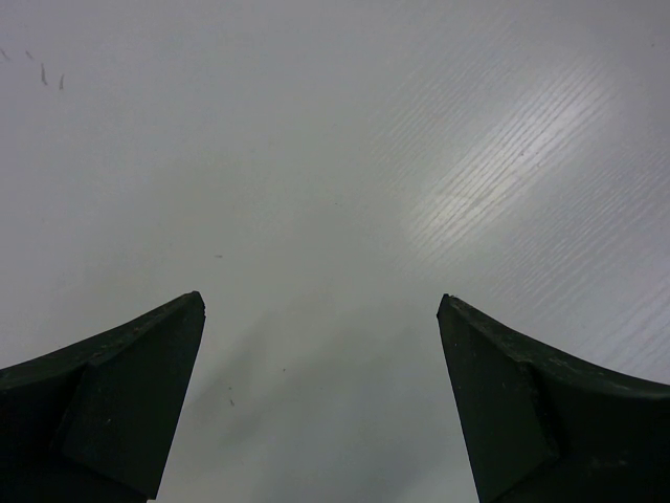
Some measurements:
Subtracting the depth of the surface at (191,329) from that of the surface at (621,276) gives 8.6 centimetres.
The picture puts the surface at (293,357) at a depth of 25.4 centimetres.
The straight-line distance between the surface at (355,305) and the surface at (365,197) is 6.6 centimetres.
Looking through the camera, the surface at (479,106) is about 24.3 centimetres away.
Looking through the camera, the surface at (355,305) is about 24.9 centimetres away.
